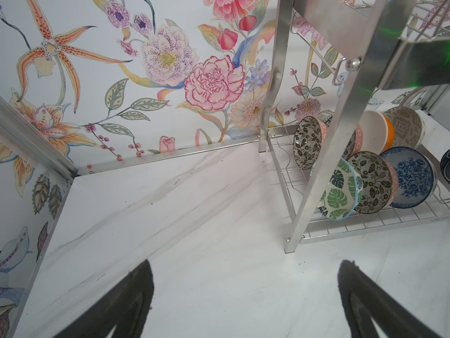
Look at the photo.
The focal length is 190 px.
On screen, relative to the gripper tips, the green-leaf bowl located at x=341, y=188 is higher.
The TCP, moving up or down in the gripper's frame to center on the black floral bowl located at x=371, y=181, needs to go 10.2 cm down.
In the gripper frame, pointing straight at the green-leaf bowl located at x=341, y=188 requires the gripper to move down.
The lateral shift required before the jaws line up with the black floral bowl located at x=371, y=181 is 24.0 cm to the right.
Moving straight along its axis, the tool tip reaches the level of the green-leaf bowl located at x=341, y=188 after 24.8 cm.
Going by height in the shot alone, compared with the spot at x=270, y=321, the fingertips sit higher.
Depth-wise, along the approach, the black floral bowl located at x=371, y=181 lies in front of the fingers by 24.6 cm.
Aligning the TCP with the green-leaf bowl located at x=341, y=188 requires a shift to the right.
